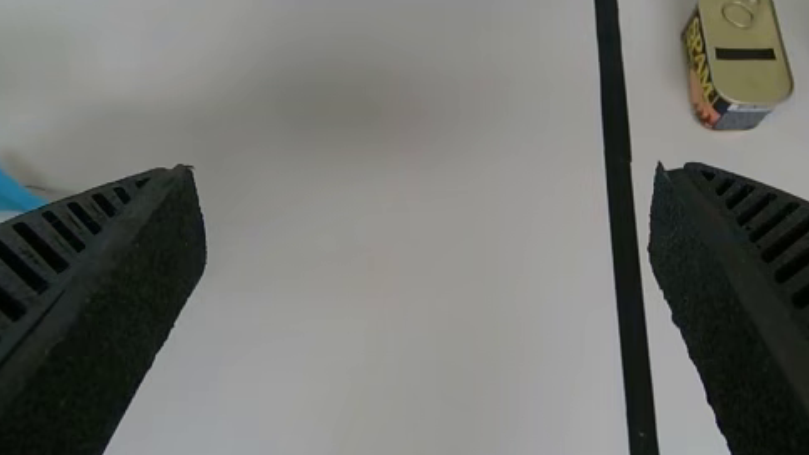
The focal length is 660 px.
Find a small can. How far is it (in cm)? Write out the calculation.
Location: (734, 49)
Edges: (689, 66), (781, 43)
Size in the image = sqrt((781 - 689)^2 + (66 - 43)^2) = 95 px
Actual size: about 6.5 cm
Distance from the camera = focal length * actual size / size in the image = 660 * 6.5 / 95 = 45.2 cm
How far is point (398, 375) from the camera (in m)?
0.41
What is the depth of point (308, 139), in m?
0.47
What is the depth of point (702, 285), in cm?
9.3
